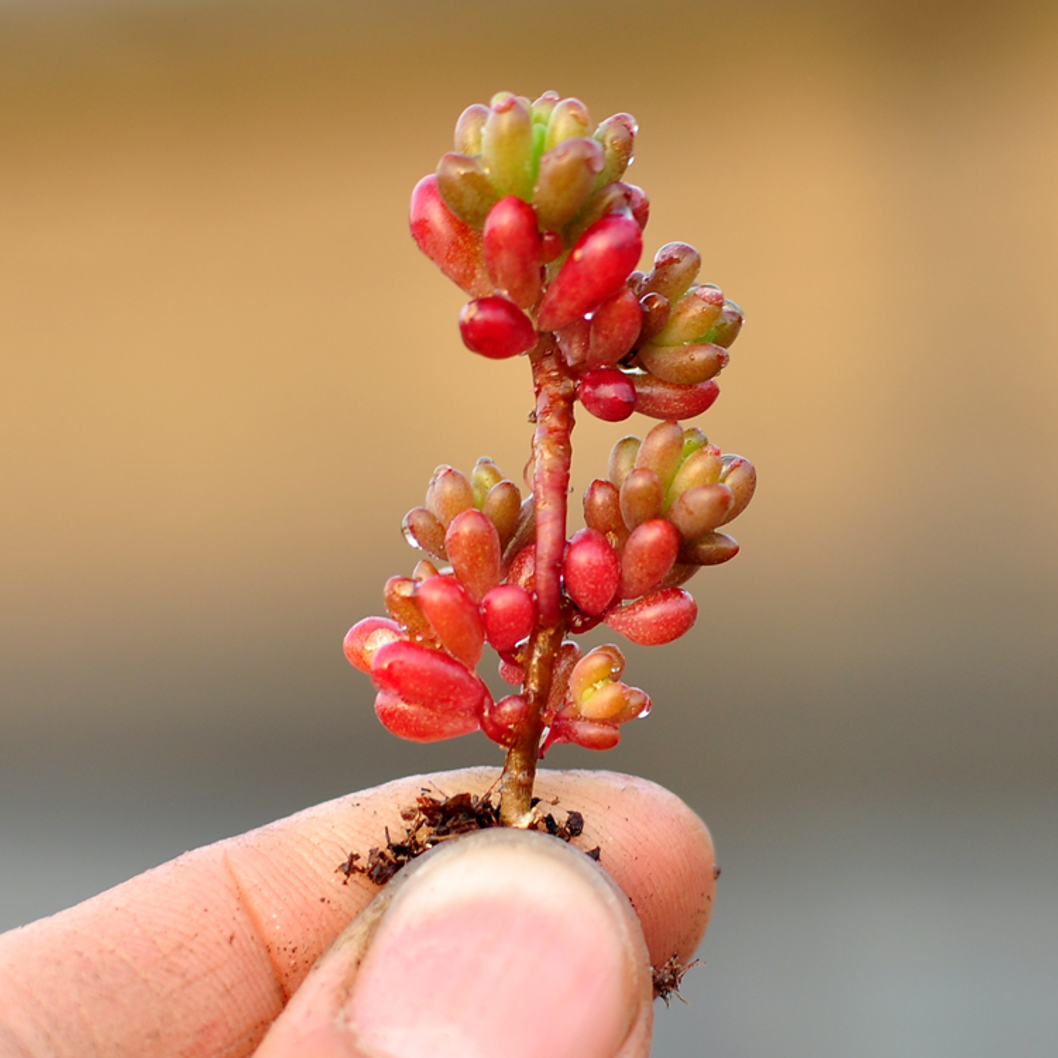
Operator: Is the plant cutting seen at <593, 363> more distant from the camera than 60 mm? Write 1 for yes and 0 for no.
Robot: 1
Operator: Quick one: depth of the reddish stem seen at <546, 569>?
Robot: It's roughly 9.9 cm from the lens.
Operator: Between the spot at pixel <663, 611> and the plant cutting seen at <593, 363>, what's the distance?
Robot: Around 1.8 cm.
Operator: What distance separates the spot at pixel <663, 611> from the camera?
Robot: Roughly 9.9 cm from the viewpoint.
